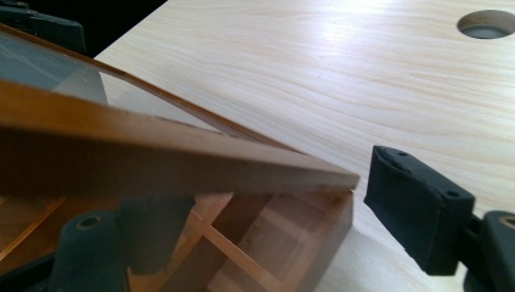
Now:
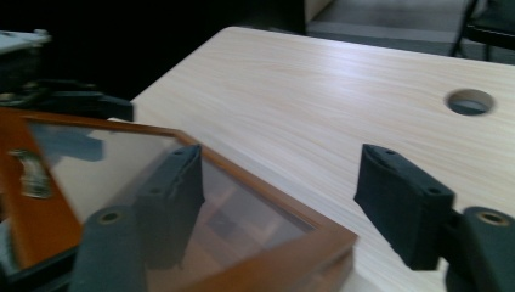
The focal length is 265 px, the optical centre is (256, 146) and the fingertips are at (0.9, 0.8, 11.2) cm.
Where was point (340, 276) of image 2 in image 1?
[335, 235]
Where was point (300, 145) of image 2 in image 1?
[283, 89]
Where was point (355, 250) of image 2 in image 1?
[354, 196]
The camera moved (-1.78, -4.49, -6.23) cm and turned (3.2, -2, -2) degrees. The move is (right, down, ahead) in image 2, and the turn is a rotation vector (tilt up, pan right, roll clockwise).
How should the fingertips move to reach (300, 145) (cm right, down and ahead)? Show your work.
Match in image 1: (283, 89)
Lens distortion: small
Corrected for the turn = (283, 89) rotated by (-3.2, 2, 2) degrees = (294, 105)
Parallax in y = 105 - 145 = -40 px
Pixels from centre = 105 - 146 = -41 px
Depth = (focal length * move down - pixels from centre * move ahead) / parallax = (265 * (-4.49) - (-41) * (-6.23)) / (-40) = (-1189.85 - 255.43) / (-40) = -1445.28 / (-40) = 36.1 cm
Right of the camera = (x - centre x) * depth / focal length = (300 - 256) * 36.1 / 265 = 6.0 cm
Down from the camera = (y - centre y) * depth / focal length = (145 - 146) * 36.1 / 265 = -0.1 cm
From the fingertips = (right, down, depth) - fingertips = (6.0, -0.1, 36.1) - (0.9, 0.8, 11.2) = (5.1, -0.9, 24.9) cm
Between the fingers? no
